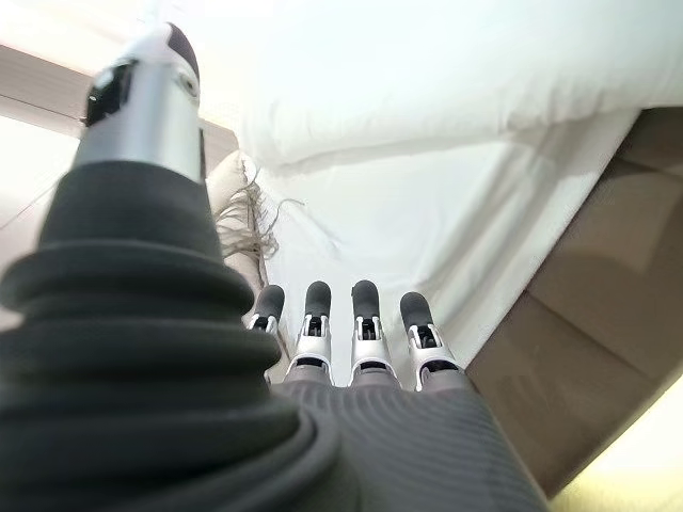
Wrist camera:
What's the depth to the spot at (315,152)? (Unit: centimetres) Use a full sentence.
The spot at (315,152) lies at roughly 72.8 cm from the camera.
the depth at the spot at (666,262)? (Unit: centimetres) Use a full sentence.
Looking through the camera, the spot at (666,262) is about 36.7 cm away.
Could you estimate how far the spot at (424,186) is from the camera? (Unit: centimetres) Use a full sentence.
The camera is separated from the spot at (424,186) by 48.2 cm.
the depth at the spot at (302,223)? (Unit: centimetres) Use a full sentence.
The estimated depth of the spot at (302,223) from the camera is 80.3 cm.
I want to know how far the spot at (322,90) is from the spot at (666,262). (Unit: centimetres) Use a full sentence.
In the real scene, the spot at (322,90) and the spot at (666,262) are separated by 53.1 cm, point to point.
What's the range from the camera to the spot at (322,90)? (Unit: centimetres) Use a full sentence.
The distance between the lens and the spot at (322,90) is 61.1 cm.
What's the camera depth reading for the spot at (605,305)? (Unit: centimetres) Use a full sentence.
By my estimate, the spot at (605,305) is 39.9 cm from the camera.
